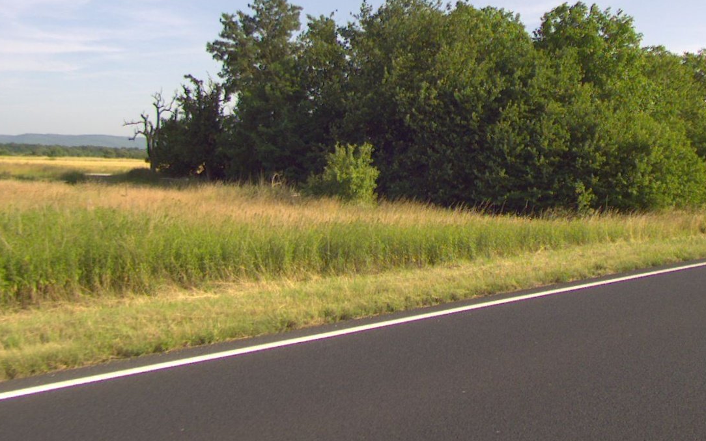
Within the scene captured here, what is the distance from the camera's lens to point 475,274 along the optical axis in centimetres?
1006

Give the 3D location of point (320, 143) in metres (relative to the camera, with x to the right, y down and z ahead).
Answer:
(-1.76, -3.99, 34.63)

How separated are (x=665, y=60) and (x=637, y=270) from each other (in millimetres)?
35991

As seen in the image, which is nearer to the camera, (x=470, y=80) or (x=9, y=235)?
(x=9, y=235)

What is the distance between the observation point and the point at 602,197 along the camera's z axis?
26214 mm

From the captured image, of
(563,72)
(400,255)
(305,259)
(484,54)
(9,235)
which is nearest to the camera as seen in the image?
(9,235)

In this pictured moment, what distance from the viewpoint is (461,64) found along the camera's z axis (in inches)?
1285

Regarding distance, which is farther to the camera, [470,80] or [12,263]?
[470,80]

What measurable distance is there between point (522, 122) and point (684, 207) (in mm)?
8166

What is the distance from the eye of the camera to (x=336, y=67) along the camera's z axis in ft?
139

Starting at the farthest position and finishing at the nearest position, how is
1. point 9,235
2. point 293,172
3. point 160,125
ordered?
point 160,125
point 293,172
point 9,235

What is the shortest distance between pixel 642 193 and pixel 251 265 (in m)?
20.0

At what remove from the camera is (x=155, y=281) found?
10.4 metres

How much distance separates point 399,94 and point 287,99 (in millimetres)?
15872

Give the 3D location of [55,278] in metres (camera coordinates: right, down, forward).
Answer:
(-4.28, 0.80, 9.54)

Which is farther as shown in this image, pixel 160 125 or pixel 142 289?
pixel 160 125

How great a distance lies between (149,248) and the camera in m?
10.6

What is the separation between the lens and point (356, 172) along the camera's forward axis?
26.5 m

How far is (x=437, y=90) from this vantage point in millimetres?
32391

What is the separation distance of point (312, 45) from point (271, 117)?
6.29 m

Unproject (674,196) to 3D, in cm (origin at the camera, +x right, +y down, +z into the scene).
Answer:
(1311, -97, 2597)

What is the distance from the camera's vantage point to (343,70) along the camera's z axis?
45447mm

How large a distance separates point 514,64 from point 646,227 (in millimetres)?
12966
